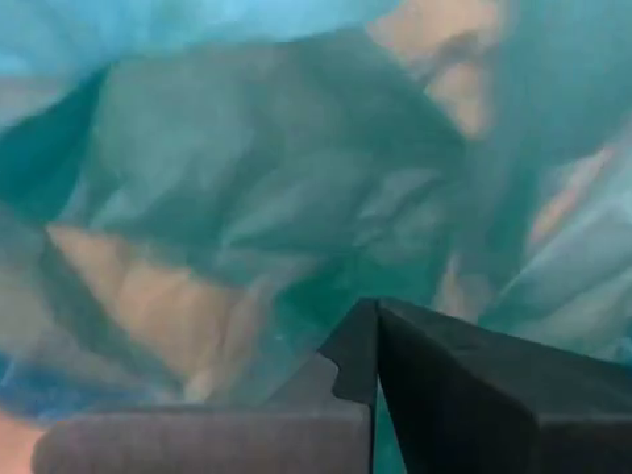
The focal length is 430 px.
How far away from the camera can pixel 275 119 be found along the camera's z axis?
15.9 cm

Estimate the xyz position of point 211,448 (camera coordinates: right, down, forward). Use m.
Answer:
(-0.009, 0.018, 0.037)

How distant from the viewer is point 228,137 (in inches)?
6.30

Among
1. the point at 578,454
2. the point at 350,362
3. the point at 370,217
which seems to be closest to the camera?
the point at 578,454

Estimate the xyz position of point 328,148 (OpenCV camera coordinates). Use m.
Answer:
(0.005, -0.033, 0.158)

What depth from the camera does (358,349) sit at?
0.076 metres

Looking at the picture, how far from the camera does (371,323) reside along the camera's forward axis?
0.288ft

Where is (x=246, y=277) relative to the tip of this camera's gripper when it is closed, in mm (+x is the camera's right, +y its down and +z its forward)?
(-41, -4, 56)

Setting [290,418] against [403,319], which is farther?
[403,319]

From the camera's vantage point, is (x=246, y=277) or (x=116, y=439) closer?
(x=116, y=439)

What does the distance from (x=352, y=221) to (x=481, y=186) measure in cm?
4.8

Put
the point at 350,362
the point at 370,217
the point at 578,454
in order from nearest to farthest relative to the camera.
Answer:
the point at 578,454, the point at 350,362, the point at 370,217

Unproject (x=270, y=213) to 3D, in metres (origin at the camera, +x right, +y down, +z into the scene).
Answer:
(-0.017, -0.009, 0.161)

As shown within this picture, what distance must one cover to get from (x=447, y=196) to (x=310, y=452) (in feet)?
0.429

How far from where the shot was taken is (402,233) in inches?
6.14

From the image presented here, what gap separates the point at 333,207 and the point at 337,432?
124 mm

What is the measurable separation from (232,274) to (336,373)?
0.104 meters

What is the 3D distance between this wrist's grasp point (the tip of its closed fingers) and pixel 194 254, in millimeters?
85

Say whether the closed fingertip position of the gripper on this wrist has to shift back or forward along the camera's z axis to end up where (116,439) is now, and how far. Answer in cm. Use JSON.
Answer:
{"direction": "back", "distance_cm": 7.1}

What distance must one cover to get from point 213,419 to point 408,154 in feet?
0.438

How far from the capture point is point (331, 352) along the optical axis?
7.5cm

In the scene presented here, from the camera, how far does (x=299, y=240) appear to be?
0.527 ft

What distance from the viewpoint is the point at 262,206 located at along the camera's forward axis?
0.530ft

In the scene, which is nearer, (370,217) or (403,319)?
(403,319)

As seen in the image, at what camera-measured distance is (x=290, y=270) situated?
0.162 meters
